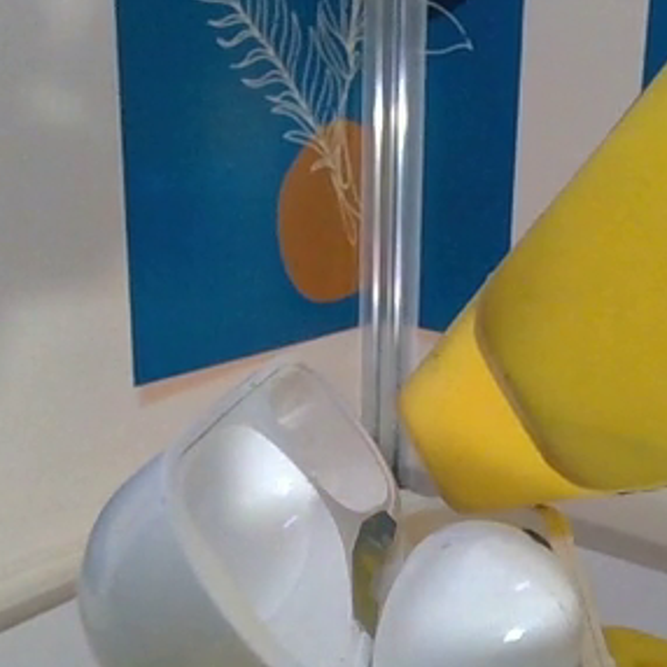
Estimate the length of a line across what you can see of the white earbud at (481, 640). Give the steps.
Real span ~ 1.4 cm
Opposite edges: (376, 640), (579, 640)
Span in the image = 579 - 376 = 203 px
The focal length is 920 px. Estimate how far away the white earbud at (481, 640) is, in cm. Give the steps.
Depth = focal length * real span / span in the image = 920 * 1.4 / 203 = 6.3 cm
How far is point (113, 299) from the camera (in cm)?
64.4
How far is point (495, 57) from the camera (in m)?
0.784
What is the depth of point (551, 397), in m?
0.061
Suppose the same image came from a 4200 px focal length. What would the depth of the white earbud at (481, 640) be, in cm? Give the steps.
Depth = focal length * real span / span in the image = 4200 * 1.4 / 203 = 29.0 cm
